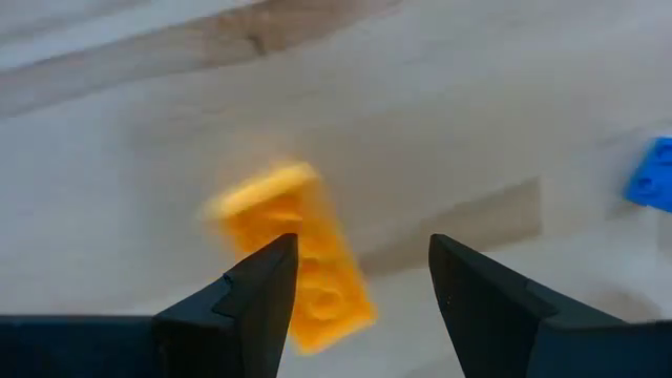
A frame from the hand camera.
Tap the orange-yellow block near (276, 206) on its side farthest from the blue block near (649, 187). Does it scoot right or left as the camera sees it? right
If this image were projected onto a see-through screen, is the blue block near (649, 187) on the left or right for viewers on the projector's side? right
